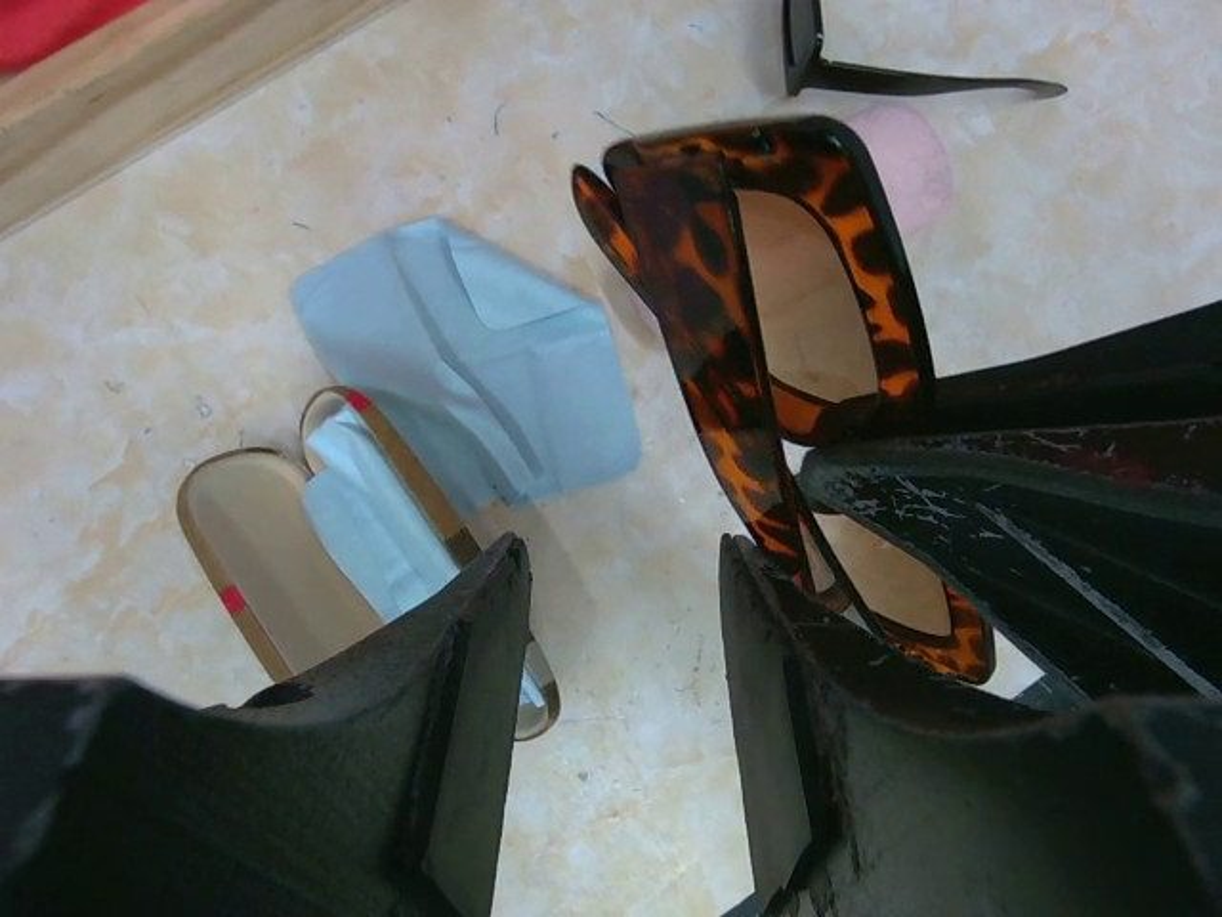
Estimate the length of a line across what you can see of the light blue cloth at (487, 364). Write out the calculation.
True span ≈ 14.9 cm
Edge pixels: (372, 240), (597, 482)
Span in pixels = √((597 - 372)² + (482 - 240)²) = 330 px
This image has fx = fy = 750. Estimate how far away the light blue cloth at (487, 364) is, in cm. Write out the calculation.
Distance from the camera = focal length · true span / span in pixels = 750 · 14.9 / 330 = 33.9 cm
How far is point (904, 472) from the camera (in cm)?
12.4
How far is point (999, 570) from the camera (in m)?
0.127
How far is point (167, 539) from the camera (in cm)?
31.5
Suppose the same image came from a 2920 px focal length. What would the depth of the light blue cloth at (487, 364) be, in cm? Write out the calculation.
Distance from the camera = focal length · true span / span in pixels = 2920 · 14.9 / 330 = 131.8 cm
